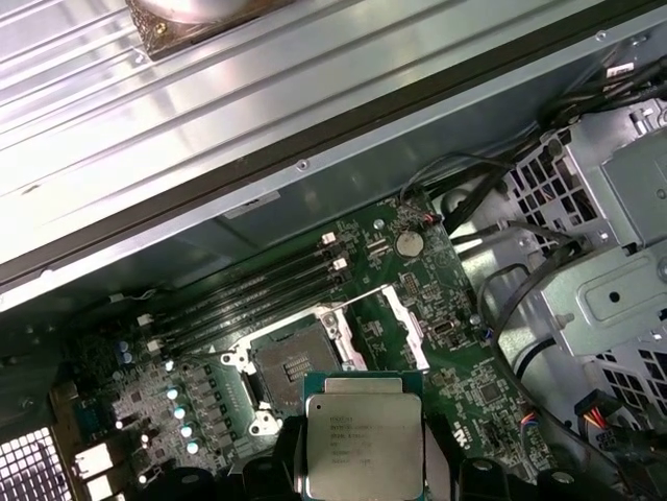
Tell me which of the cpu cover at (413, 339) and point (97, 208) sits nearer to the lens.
the cpu cover at (413, 339)
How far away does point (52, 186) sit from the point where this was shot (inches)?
14.1 in
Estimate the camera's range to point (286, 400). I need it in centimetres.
30.1 cm
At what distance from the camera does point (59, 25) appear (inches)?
14.8 in
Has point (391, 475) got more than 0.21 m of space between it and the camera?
no
